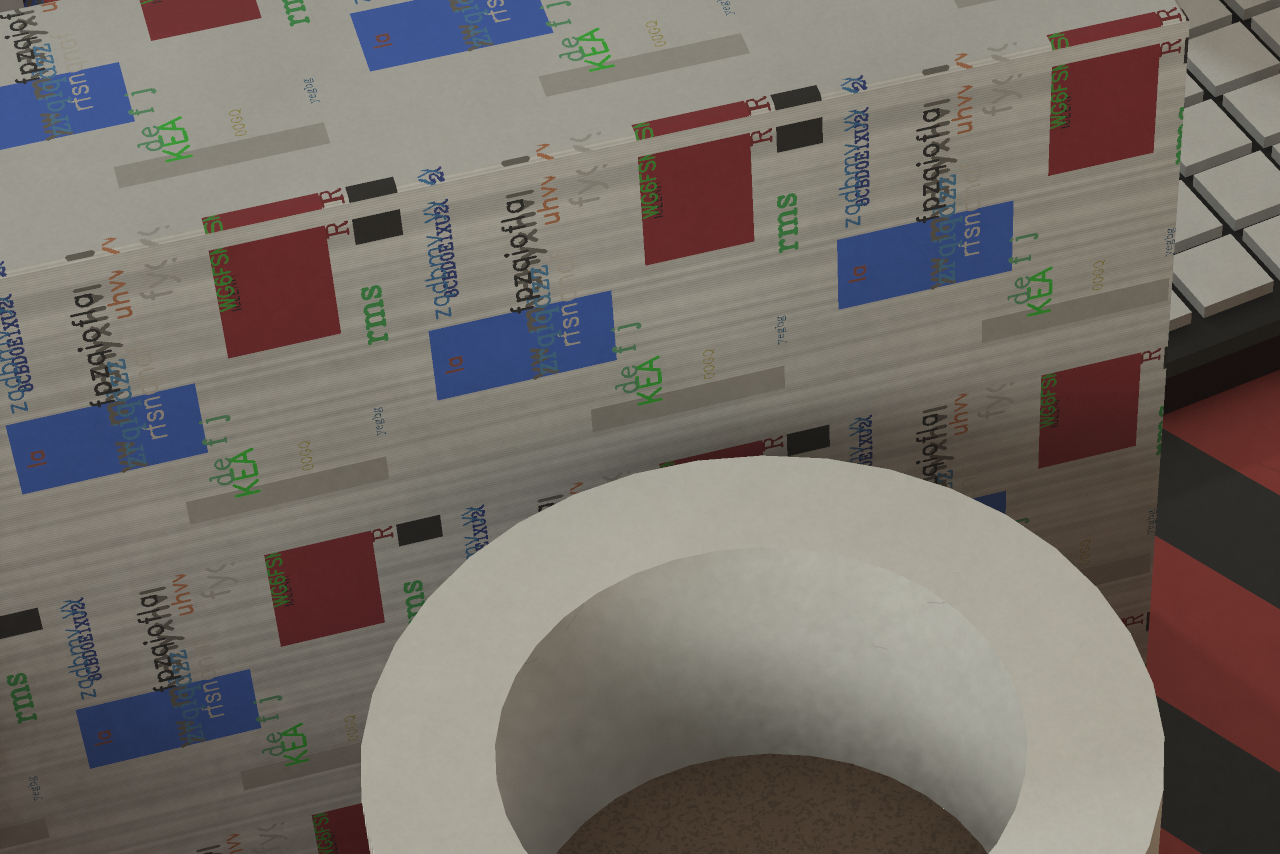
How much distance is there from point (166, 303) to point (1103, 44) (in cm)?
14.5

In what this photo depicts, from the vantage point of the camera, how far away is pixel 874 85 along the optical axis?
542mm

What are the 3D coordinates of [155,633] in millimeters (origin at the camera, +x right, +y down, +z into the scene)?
(-77, 33, 580)

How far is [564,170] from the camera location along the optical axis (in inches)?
21.15

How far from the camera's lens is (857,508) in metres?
0.55

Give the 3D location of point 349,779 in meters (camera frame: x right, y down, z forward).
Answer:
(-0.049, 0.059, 0.617)

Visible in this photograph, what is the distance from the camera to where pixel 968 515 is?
0.55 m

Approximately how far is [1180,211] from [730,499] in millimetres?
219

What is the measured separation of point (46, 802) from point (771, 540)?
13.5 centimetres

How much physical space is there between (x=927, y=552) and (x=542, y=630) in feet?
0.19

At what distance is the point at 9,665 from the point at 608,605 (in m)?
0.10

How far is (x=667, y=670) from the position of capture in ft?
1.85

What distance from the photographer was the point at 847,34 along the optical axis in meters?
0.55

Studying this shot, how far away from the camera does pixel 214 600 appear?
579 mm

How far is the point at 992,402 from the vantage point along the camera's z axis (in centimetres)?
59.5

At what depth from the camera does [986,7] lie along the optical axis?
55.3 cm

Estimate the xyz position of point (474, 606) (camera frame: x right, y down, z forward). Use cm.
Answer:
(-2.5, 2.7, 54.4)

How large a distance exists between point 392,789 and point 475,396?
0.235ft
